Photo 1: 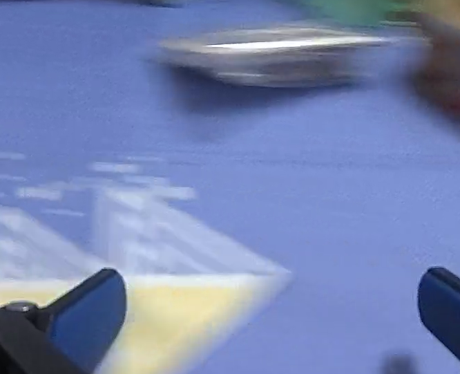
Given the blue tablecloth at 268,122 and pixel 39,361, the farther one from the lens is the blue tablecloth at 268,122.
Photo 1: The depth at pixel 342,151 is 8.9 inches.
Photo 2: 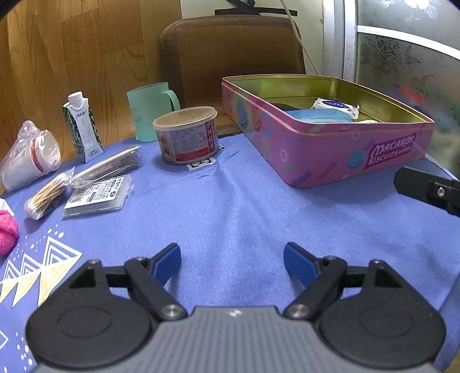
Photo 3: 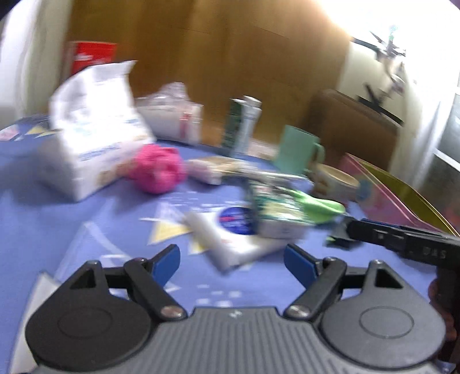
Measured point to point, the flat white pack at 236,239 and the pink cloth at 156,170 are 4.1 inches apart.
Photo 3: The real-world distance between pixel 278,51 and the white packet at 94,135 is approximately 17.4 inches.
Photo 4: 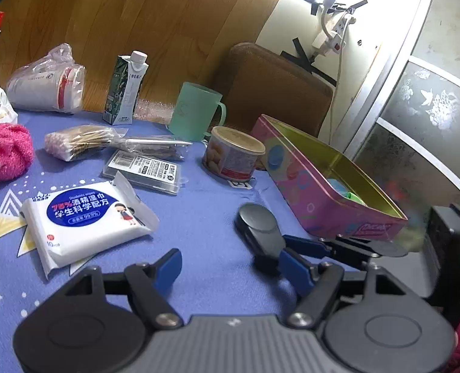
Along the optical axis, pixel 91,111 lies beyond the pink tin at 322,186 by 2.7 inches.
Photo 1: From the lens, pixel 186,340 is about 5.8 inches away.
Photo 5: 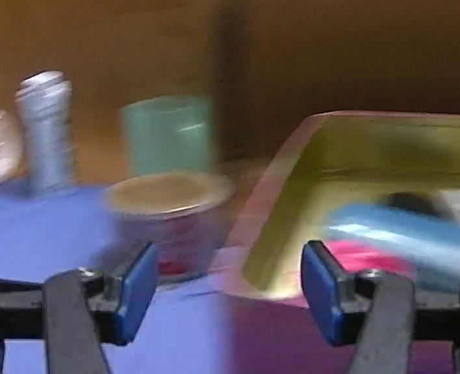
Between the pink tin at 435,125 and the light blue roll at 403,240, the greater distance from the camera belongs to the pink tin.
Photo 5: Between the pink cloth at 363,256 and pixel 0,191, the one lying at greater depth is pixel 0,191.
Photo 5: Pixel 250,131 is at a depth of 19.7 inches.
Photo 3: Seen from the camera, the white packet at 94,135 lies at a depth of 7.4 inches.
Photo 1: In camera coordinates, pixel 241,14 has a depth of 13.4 inches.
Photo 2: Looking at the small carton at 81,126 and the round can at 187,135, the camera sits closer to the round can.
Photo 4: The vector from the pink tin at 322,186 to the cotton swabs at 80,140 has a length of 11.8 inches.
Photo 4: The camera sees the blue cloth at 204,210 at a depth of 9.5 inches.
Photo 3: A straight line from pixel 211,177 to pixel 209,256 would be 4.8 inches long.
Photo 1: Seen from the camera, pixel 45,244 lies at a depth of 6.6 inches.
